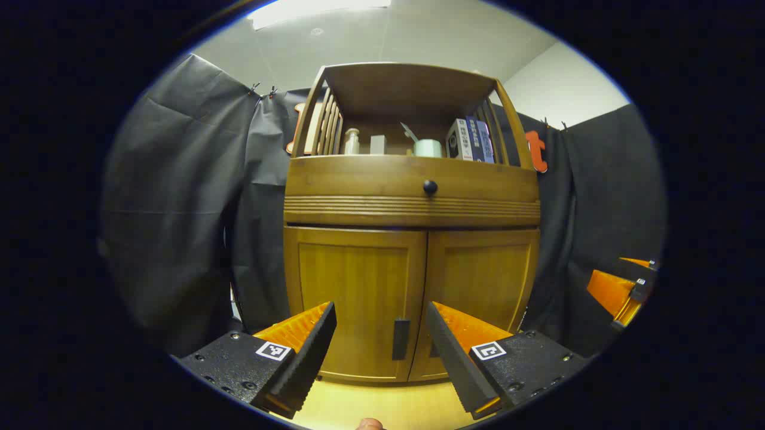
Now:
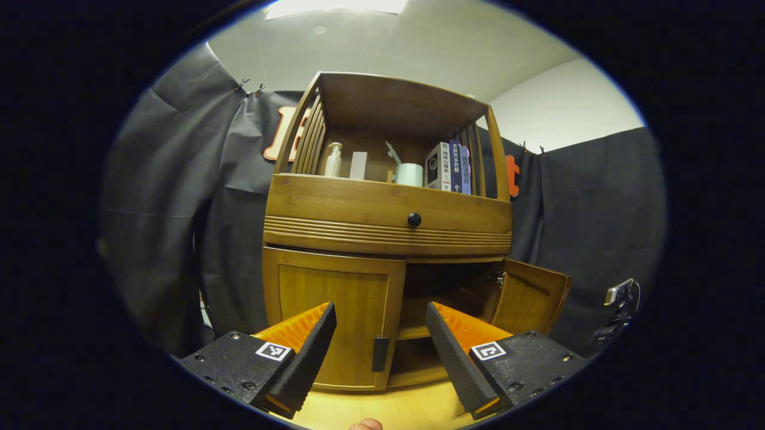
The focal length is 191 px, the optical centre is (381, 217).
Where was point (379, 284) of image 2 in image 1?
[399, 259]
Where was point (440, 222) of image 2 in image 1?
[459, 190]
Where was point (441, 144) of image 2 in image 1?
[457, 121]
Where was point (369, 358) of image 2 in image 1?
[389, 344]
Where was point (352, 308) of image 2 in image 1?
[373, 286]
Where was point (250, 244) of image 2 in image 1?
[277, 233]
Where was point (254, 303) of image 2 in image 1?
[285, 293]
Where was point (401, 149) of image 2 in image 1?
[419, 130]
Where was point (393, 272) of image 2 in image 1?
[413, 245]
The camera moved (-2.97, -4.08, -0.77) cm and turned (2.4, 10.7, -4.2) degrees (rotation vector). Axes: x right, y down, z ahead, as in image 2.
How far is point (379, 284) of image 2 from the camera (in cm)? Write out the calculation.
In image 1: (399, 259)
Lens distortion: too large to triangulate
Depth by eye ≈ 31.4 cm
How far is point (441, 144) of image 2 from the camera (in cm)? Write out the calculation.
In image 1: (457, 121)
Lens distortion: too large to triangulate
Depth by eye ≈ 60.5 cm
